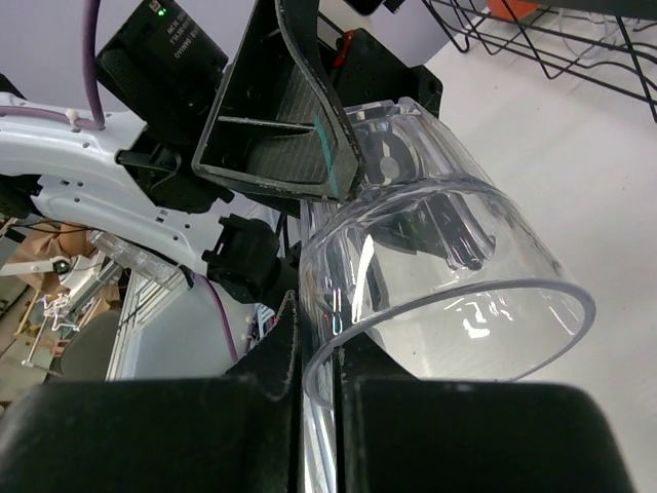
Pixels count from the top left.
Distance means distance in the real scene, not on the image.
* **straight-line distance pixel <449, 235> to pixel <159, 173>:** 9.8in
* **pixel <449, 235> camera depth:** 4.1in
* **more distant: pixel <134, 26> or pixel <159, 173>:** Pixel <159, 173>
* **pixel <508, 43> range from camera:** 21.3in
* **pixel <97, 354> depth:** 44.5in
